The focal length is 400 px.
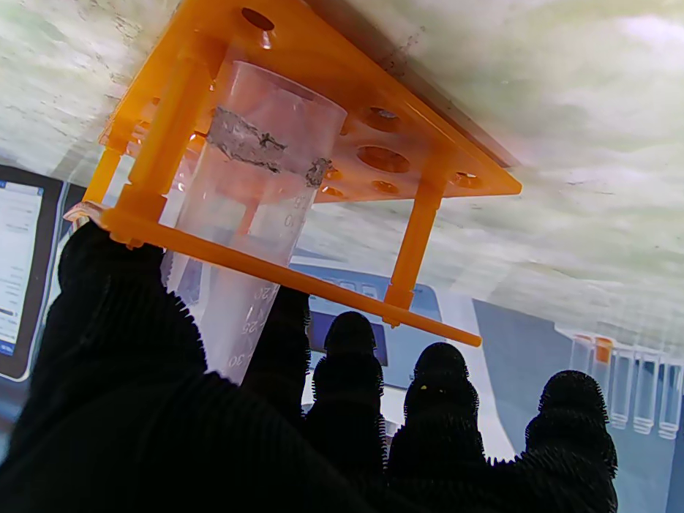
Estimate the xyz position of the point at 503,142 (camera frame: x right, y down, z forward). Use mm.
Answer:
(45, -32, 111)

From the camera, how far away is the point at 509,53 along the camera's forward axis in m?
0.080

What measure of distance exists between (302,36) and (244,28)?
12 millimetres

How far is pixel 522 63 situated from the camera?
0.081 m

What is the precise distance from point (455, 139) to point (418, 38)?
0.027 m

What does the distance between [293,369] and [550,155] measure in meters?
0.097

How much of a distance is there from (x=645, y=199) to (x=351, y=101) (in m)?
0.092

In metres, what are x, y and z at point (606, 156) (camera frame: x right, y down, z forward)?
(0.068, -0.026, 0.102)

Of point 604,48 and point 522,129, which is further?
point 522,129

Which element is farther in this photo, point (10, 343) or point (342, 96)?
point (10, 343)

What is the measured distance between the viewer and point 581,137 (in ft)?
0.321

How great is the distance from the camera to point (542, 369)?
0.636 metres

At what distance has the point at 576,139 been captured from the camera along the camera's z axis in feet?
0.325

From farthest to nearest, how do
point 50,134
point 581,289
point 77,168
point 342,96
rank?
point 77,168 → point 50,134 → point 581,289 → point 342,96

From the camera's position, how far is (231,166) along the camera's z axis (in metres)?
0.091

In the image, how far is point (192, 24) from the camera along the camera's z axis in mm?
83

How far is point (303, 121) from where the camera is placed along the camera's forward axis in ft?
0.313

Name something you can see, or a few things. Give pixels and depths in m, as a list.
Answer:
- tube [253,214]: 0.097 m
